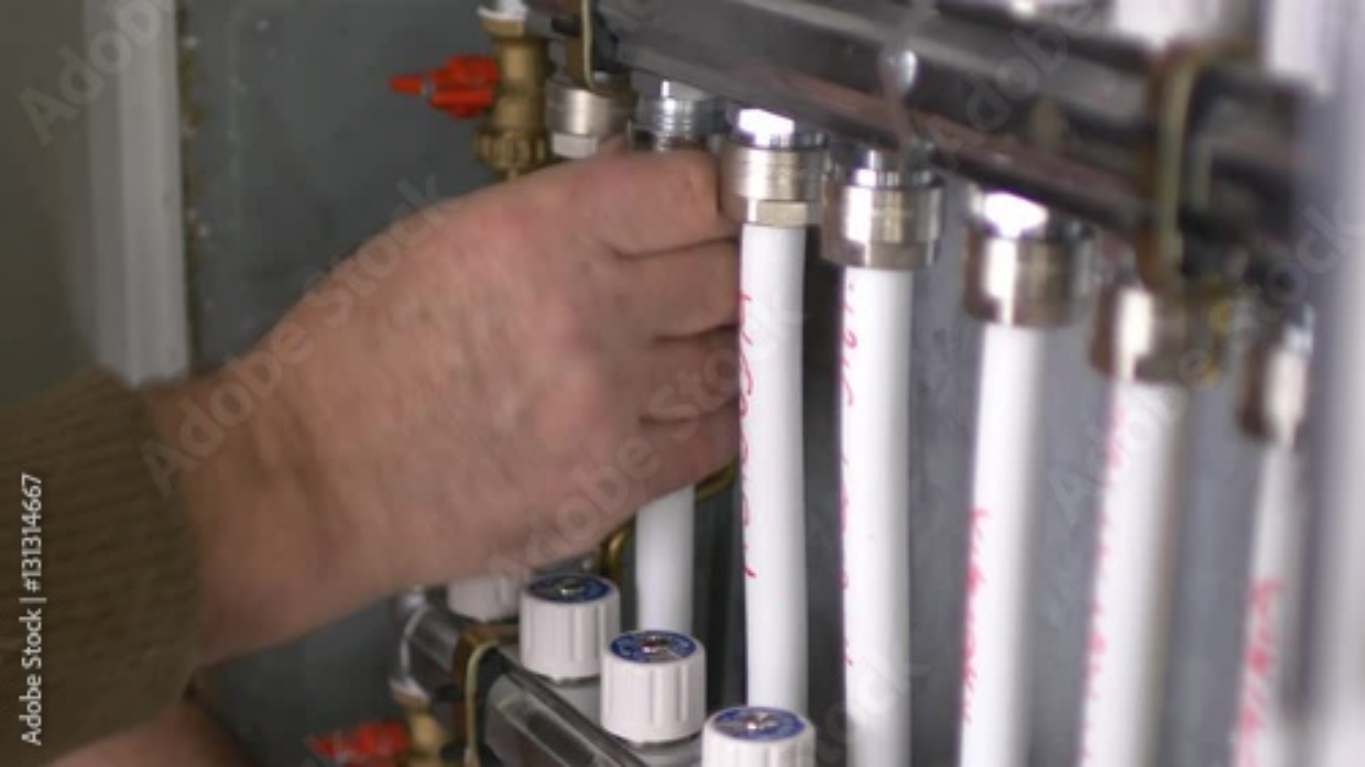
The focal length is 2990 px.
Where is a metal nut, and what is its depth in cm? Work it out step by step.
Pixel: (1161, 334)
Endpoints: (1096, 334), (1227, 337)
Apparent span = √((1227 - 1096)² + (337 - 334)²) = 131 px
Actual span ≈ 3.0 cm
Depth = focal length · actual span / apparent span = 2990 · 3.0 / 131 = 68.5 cm
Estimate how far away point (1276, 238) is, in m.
0.658
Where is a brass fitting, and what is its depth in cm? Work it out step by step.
Pixel: (517, 99)
Endpoints: (511, 178), (514, 15)
Apparent span = √((514 - 511)² + (178 - 15)²) = 163 px
Actual span ≈ 5.1 cm
Depth = focal length · actual span / apparent span = 2990 · 5.1 / 163 = 93.6 cm
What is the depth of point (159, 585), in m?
0.847
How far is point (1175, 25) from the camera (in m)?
0.682
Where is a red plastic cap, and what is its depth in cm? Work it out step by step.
Pixel: (454, 85)
Endpoints: (391, 85), (498, 80)
Apparent span = √((498 - 391)² + (85 - 80)²) = 107 px
Actual span ≈ 3.4 cm
Depth = focal length · actual span / apparent span = 2990 · 3.4 / 107 = 95.0 cm
